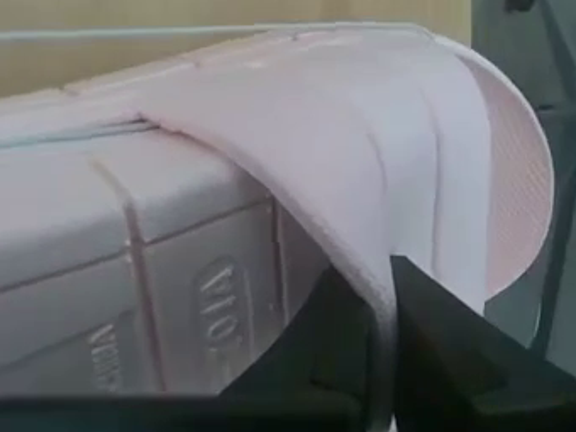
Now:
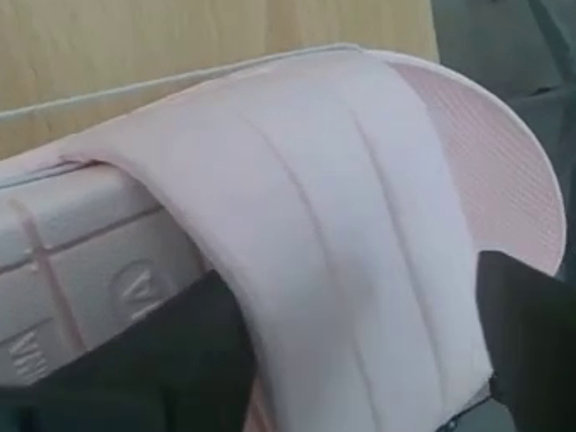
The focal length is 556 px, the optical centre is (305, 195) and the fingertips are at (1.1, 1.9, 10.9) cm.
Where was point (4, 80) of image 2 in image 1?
[69, 0]
